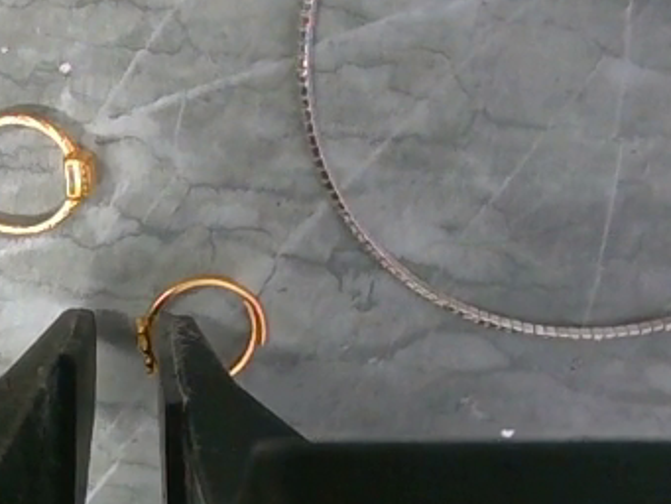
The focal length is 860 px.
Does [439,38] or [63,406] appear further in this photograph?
[439,38]

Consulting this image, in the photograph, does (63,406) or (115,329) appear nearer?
(63,406)

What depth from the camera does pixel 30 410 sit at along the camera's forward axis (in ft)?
0.302

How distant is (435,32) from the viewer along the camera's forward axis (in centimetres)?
14.4

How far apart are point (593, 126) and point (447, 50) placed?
29 mm

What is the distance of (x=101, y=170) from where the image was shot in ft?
0.463

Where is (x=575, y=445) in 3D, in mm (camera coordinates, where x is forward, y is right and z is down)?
(38, 9, 8)

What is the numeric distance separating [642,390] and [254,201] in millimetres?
84

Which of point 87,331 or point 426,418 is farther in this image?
point 426,418

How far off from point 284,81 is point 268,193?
0.064 ft

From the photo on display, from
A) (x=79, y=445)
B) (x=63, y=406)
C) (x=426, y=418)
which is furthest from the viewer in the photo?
(x=426, y=418)

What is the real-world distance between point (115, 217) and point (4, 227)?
19mm

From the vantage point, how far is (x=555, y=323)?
0.551ft

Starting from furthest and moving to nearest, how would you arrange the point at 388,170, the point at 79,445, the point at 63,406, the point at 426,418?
1. the point at 426,418
2. the point at 388,170
3. the point at 79,445
4. the point at 63,406

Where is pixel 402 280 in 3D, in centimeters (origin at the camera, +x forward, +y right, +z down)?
(15.9, 1.1, 0.5)

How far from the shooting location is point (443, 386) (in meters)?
0.169

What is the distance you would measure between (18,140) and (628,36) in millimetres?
102

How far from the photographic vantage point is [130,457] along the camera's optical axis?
0.535 ft

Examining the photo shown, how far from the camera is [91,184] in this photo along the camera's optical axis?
5.53 inches

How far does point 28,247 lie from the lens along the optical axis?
0.472ft

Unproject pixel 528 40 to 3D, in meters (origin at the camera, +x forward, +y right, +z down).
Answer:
(0.147, 0.030, -0.035)

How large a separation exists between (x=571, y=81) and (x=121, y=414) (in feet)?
0.325

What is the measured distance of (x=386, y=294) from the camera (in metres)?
0.160
